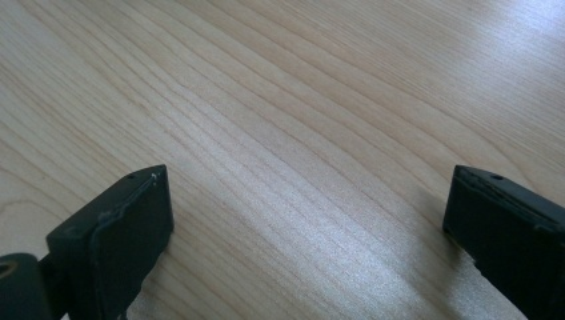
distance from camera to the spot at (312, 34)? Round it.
14 cm

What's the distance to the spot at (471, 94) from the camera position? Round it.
12 cm

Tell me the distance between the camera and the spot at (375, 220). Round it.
10 cm

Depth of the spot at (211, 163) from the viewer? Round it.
11 cm

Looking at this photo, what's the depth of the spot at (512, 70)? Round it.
13 cm

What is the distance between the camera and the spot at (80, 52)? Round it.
14 cm

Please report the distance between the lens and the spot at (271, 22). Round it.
14 cm

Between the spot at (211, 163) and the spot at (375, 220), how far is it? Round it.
6 cm

